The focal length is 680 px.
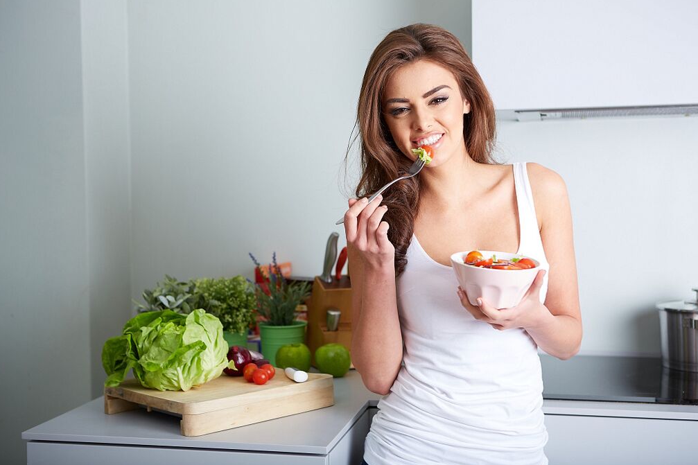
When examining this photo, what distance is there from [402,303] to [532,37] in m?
0.81

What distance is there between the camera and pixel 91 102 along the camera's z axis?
87.5 inches

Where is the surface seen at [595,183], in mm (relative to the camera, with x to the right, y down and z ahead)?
(739, -147, 2040)

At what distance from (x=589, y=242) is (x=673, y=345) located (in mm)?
381

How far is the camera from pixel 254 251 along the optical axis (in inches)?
91.7

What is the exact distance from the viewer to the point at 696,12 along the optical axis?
1631 millimetres

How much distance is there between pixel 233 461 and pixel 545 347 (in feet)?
2.12

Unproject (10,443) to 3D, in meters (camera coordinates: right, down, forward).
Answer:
(-1.14, 0.71, 2.29)

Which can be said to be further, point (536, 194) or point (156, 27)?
point (156, 27)

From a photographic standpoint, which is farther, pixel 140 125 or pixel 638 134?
pixel 140 125

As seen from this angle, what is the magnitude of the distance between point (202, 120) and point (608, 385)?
5.03 feet

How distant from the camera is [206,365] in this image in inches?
58.4

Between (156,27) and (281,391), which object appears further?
(156,27)

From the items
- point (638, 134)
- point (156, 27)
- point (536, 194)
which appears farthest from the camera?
point (156, 27)

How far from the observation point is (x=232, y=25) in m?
2.31

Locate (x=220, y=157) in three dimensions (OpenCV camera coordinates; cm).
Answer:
(-44, -26, 235)

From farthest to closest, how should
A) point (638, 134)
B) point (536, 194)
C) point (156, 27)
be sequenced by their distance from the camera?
point (156, 27)
point (638, 134)
point (536, 194)

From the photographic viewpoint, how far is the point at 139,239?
7.98ft

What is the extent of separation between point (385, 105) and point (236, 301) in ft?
2.86

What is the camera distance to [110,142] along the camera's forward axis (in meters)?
2.32

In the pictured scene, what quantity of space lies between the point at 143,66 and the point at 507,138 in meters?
1.28

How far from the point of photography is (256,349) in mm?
2109

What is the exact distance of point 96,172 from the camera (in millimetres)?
2253
